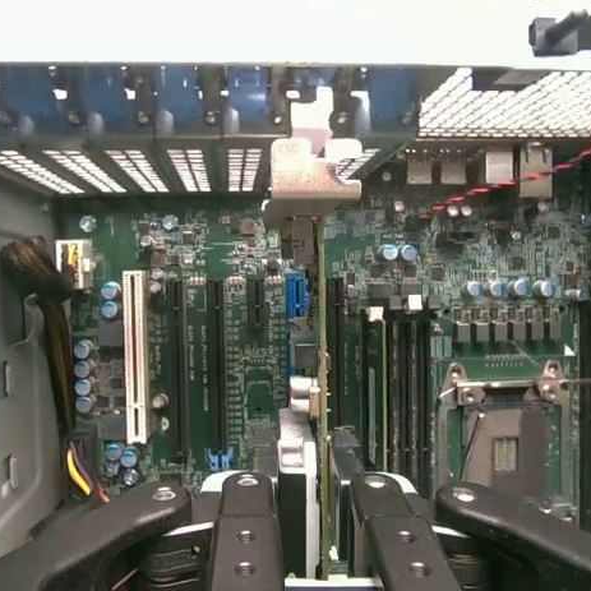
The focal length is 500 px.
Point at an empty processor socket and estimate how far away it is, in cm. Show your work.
Location: (503, 443)
Endpoints: (468, 451), (546, 453)
Size in the image = √((546 - 468)² + (453 - 451)²) = 78 px
True size ≈ 4.5 cm
Depth = focal length × true size / size in the image = 500 × 4.5 / 78 = 28.8 cm
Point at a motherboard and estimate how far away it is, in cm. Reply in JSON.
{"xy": [235, 324], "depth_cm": 26.4}
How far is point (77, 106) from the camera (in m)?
0.15
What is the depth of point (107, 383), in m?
0.26
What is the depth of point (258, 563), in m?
0.07
